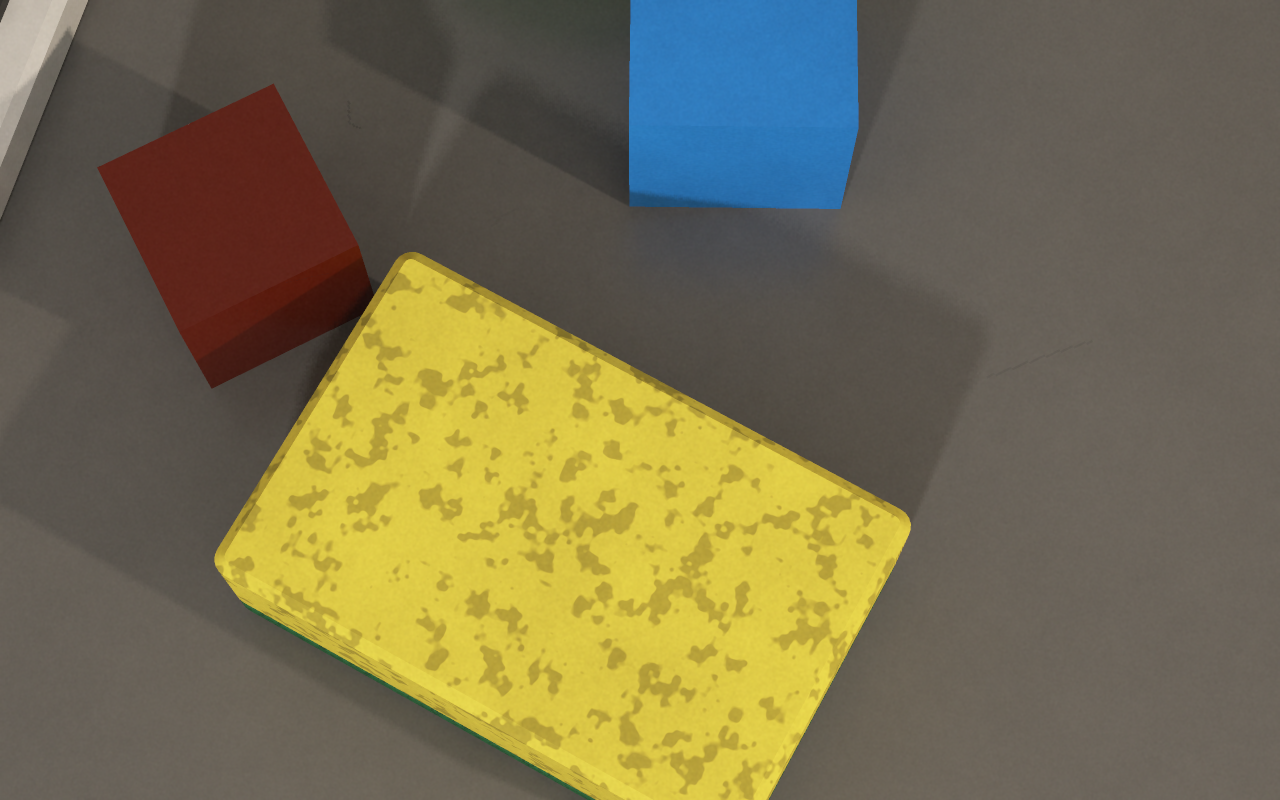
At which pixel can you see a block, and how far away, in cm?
(742, 103), 43.0 cm

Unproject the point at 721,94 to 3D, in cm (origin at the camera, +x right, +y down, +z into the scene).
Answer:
(1.4, -5.3, 43.0)

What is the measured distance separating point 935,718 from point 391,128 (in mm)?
149

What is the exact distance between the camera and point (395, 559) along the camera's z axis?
41.4cm

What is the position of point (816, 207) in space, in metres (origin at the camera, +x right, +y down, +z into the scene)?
(0.033, -0.036, 0.466)

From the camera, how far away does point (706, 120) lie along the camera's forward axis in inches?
16.88

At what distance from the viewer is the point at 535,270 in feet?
1.518

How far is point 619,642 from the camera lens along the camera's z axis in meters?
0.410

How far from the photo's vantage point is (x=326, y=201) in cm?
43.0

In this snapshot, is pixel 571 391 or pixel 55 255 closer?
pixel 571 391

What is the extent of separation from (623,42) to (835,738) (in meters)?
0.138

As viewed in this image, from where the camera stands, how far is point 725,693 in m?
0.408

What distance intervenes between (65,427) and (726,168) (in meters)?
0.129

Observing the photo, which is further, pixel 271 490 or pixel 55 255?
pixel 55 255

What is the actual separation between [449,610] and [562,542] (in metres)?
0.022

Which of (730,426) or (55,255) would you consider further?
(55,255)

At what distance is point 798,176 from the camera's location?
451mm

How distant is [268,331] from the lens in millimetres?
444
